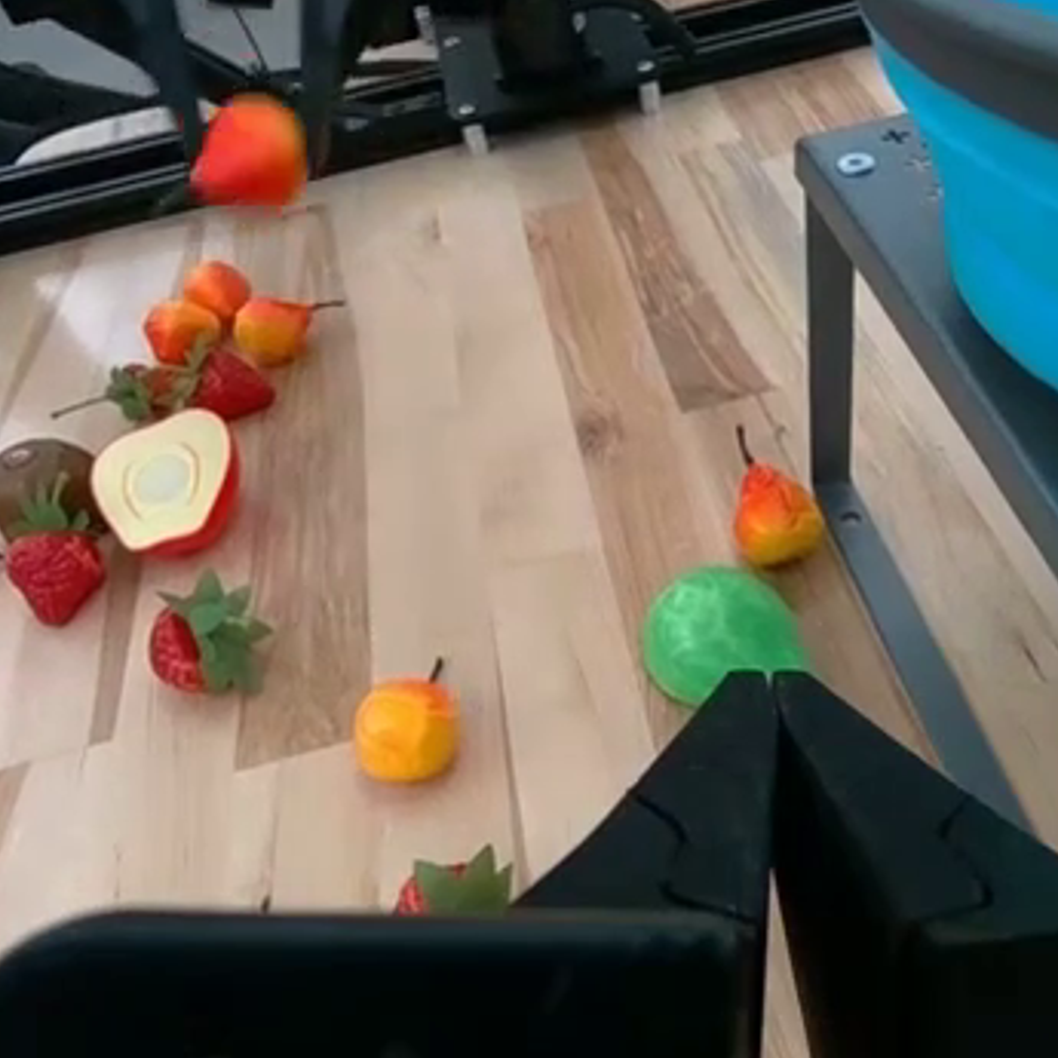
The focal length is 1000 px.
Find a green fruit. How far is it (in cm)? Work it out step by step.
Location: (719, 630)
Endpoints: (646, 653), (786, 608)
Span in the image = sqrt((786 - 646)^2 + (653 - 608)^2) = 147 px
True span ≈ 4.7 cm
Distance from the camera = focal length * true span / span in the image = 1000 * 4.7 / 147 = 32.0 cm
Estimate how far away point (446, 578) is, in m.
0.37
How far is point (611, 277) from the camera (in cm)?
48.6
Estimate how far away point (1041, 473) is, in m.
0.17
